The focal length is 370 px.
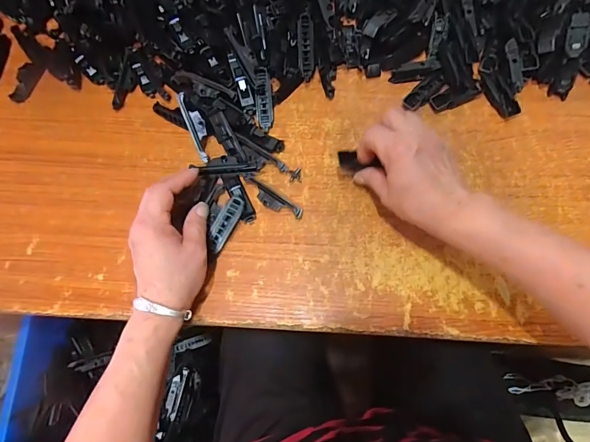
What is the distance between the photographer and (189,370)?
0.67 meters

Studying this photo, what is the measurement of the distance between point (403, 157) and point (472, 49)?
0.22 meters

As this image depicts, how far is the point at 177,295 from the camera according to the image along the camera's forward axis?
1.093ft

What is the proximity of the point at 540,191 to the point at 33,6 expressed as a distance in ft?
2.29

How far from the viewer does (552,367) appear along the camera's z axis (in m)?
0.59

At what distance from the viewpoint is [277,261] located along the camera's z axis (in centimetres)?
39.8

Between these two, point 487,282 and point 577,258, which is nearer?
point 577,258

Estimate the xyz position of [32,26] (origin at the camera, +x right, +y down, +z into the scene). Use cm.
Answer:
(-36.1, -26.8, 50.4)

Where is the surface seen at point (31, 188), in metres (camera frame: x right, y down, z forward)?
(-0.310, -0.039, 0.430)

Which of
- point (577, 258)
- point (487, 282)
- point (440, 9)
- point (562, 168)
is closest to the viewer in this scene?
point (577, 258)

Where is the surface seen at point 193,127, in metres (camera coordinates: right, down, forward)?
(-0.117, -0.108, 0.422)

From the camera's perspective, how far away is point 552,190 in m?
0.41

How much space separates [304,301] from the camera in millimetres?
381

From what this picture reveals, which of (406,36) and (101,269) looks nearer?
(101,269)

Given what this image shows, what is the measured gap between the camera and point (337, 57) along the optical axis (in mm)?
457

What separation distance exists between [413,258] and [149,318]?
268mm

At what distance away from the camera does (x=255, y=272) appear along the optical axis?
0.39 m

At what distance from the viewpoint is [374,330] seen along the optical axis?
0.37m

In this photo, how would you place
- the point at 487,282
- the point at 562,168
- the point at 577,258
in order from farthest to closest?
1. the point at 562,168
2. the point at 487,282
3. the point at 577,258

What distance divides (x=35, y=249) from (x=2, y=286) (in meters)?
0.05

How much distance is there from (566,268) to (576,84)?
1.000 feet

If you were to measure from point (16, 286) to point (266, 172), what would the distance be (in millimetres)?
296

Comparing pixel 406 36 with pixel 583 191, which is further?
pixel 406 36
